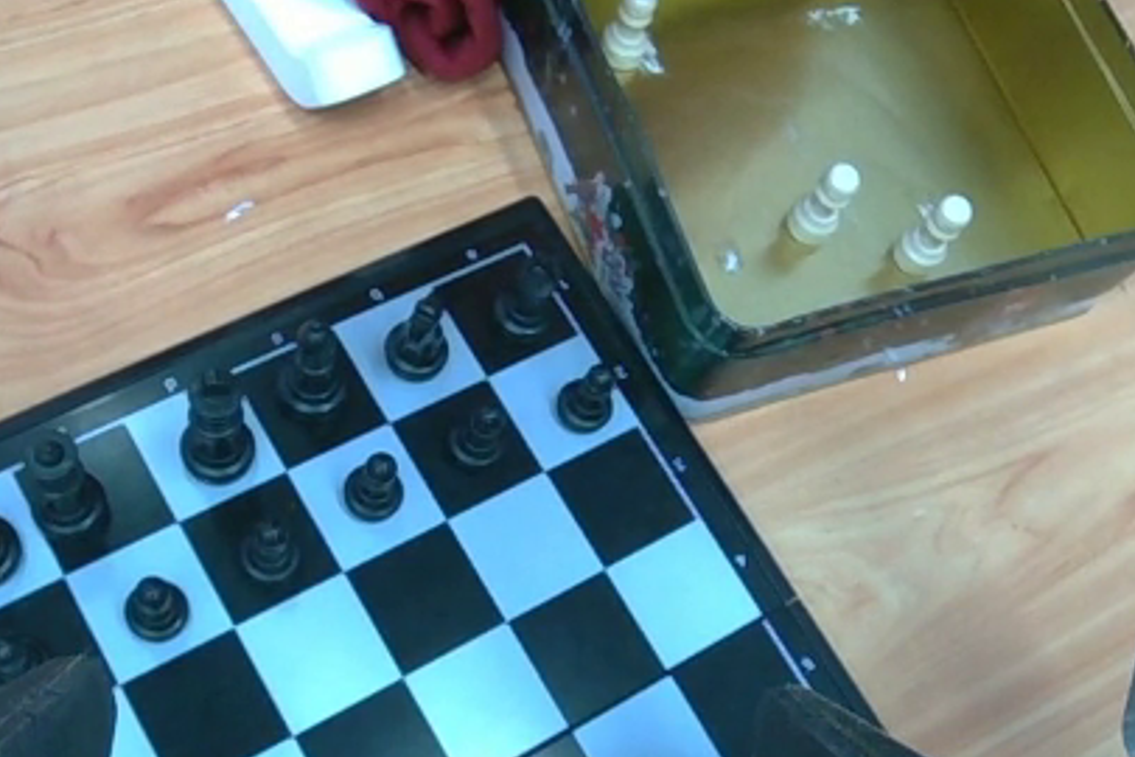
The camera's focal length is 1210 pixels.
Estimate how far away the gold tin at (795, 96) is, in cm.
37.7
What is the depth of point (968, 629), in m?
0.355
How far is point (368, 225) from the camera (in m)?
0.368
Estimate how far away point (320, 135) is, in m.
0.375
